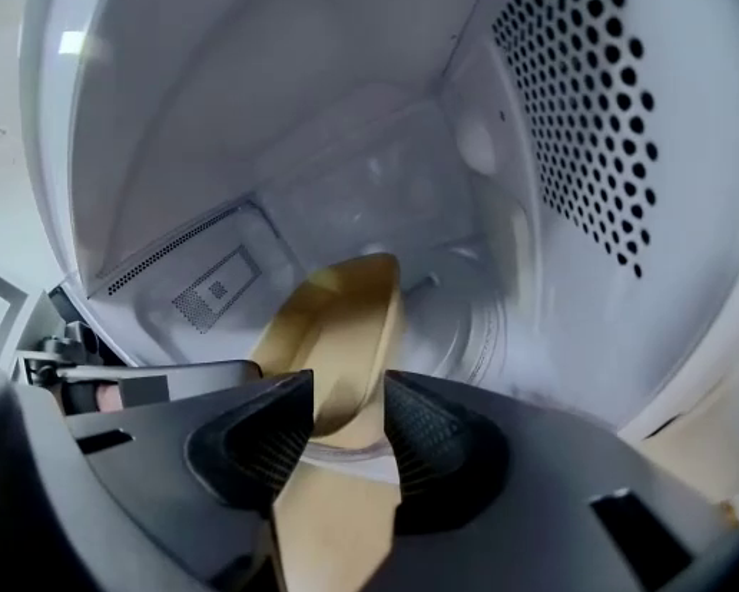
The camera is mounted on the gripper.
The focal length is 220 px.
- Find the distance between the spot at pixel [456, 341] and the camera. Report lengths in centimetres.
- Depth: 16 centimetres.
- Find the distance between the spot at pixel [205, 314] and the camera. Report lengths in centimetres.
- Depth: 22 centimetres.
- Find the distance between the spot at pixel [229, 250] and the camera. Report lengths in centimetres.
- Depth: 26 centimetres.
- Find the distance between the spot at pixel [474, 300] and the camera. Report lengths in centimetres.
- Depth: 19 centimetres.
